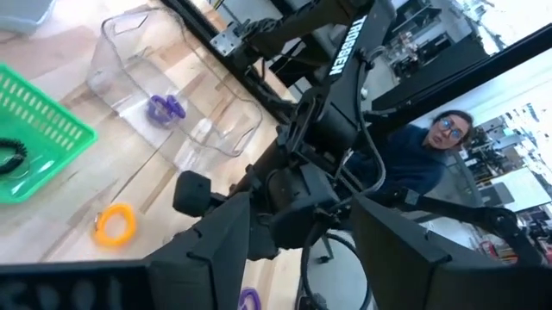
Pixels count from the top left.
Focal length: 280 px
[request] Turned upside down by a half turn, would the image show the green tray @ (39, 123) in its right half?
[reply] yes
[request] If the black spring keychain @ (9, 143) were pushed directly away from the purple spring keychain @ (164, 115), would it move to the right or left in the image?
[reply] left
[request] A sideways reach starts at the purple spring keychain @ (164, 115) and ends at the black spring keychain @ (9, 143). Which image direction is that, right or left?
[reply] left
